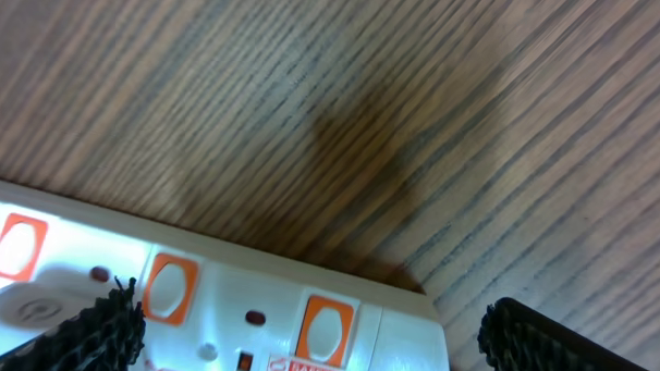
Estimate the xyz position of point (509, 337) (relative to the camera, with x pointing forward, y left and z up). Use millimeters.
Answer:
(88, -45, -38)

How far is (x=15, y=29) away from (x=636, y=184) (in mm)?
224

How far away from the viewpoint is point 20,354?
0.200ft

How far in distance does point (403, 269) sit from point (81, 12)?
148 millimetres

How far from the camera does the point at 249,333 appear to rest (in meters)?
0.11

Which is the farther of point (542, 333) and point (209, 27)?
point (209, 27)

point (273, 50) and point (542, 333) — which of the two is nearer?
point (542, 333)

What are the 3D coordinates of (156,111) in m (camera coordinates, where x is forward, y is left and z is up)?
(0.126, 0.063, 0.027)

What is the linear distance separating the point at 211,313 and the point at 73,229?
5.6 centimetres

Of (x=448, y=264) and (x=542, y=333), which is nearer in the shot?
(x=542, y=333)

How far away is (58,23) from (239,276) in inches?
4.34

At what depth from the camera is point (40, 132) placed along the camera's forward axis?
130 millimetres

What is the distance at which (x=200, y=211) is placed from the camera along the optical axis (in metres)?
0.13

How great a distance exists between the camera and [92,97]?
0.13 m

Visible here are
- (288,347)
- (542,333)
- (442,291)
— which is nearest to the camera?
(542,333)

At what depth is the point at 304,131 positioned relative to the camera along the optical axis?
124 millimetres

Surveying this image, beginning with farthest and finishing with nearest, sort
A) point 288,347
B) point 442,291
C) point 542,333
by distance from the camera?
point 442,291 → point 288,347 → point 542,333

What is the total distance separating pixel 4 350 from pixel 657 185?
0.20 m

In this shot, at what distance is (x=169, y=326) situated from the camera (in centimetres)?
11.3

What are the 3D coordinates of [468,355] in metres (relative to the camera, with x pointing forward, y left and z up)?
(0.138, -0.054, -0.066)

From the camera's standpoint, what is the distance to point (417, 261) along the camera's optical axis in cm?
13.2

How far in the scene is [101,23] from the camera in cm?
12.1

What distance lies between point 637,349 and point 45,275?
0.697 feet
